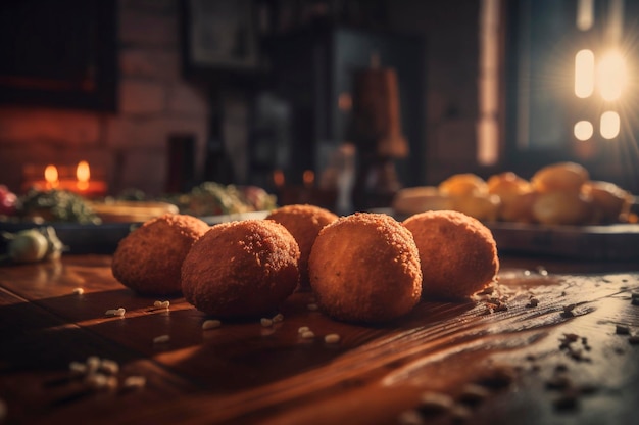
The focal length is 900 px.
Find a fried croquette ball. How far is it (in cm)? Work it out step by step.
Location: (241, 269)
Edges: (182, 288), (298, 249)
Span in the image = √((298 - 182)² + (288 - 249)²) = 122 px
Physical span ≈ 4.9 cm
Depth = focal length × physical span / span in the image = 900 × 4.9 / 122 = 36.1 cm
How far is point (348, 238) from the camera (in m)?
0.359
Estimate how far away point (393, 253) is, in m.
0.357
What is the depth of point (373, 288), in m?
0.350
